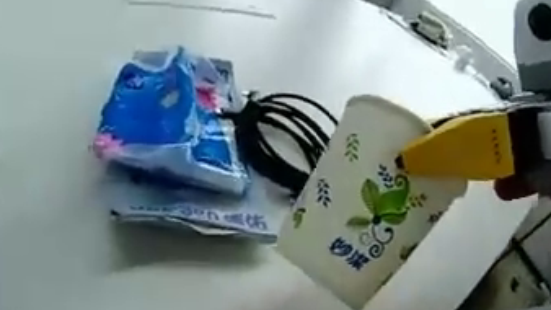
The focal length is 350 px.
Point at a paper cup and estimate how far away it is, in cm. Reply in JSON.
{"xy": [361, 216], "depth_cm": 14.2}
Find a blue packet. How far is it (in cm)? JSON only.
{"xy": [162, 126], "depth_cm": 22.9}
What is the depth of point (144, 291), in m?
0.178
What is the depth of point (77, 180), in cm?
20.7
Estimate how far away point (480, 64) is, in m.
1.952
